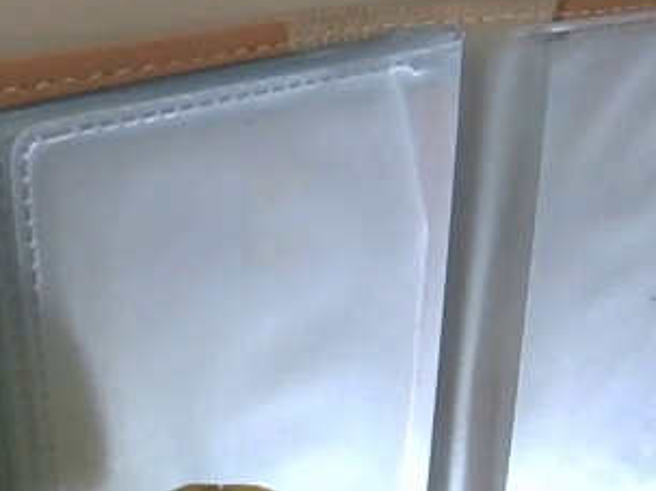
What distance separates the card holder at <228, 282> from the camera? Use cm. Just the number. 8.9
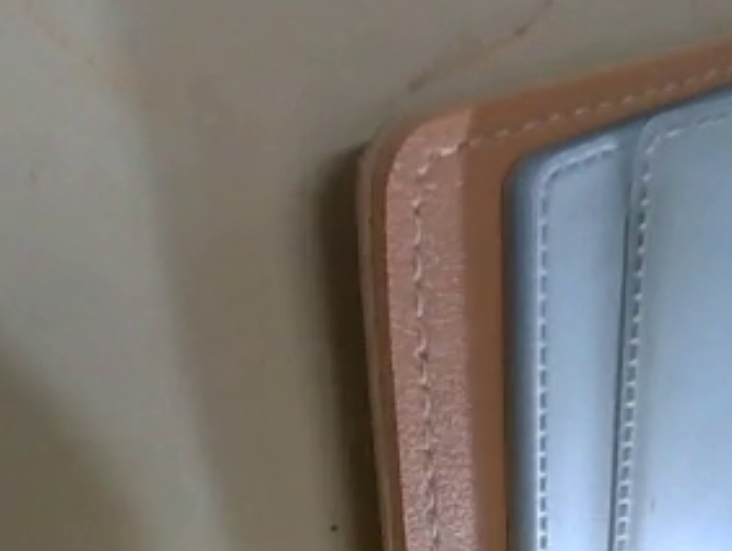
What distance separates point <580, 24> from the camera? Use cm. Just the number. 9.0
